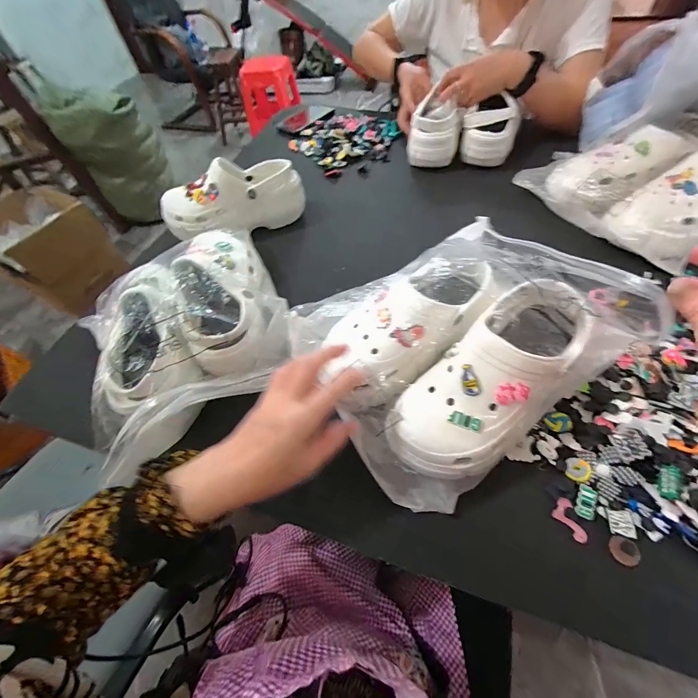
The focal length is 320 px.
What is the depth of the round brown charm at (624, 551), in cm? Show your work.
Opposite edges: (609, 551), (640, 551)
True size ≈ 2.9 cm
Apparent size = 640 - 609 = 31 px
Depth = focal length * true size / apparent size = 320 * 2.9 / 31 = 29.9 cm
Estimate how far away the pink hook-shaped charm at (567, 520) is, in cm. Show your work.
Opposite edges: (555, 504), (588, 537)
True size ≈ 4.6 cm
Apparent size = sqrt((588 - 555)^2 + (537 - 504)^2) = 47 px
Depth = focal length * true size / apparent size = 320 * 4.6 / 47 = 31.3 cm
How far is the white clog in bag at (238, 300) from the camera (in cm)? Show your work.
Opposite edges: (214, 229), (249, 371)
True size ≈ 19.8 cm
Apparent size = sqrt((249 - 214)^2 + (371 - 229)^2) = 146 px
Depth = focal length * true size / apparent size = 320 * 19.8 / 146 = 43.4 cm
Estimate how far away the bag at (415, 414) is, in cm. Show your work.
Opposite edges: (367, 470), (657, 286)
True size ≈ 37.8 cm
Apparent size = sqrt((657 - 367)^2 + (470 - 286)^2) = 343 px
Depth = focal length * true size / apparent size = 320 * 37.8 / 343 = 35.3 cm
